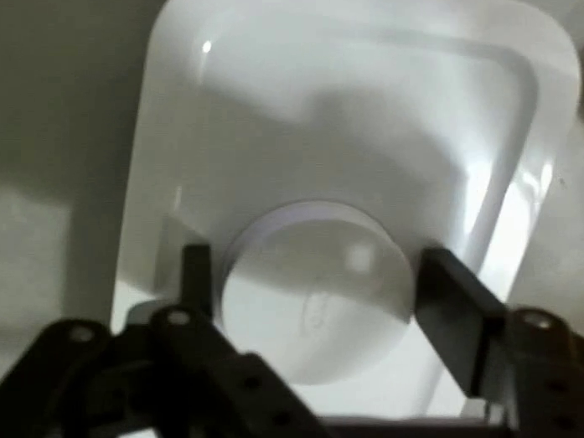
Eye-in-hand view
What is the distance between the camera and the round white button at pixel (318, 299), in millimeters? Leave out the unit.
166
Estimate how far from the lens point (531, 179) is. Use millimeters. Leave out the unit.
169
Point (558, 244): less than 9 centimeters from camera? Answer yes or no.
No.
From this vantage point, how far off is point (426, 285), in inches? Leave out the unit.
6.7
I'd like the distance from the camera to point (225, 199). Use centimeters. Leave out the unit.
16.3
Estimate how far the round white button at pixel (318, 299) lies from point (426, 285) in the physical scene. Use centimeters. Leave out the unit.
2.8
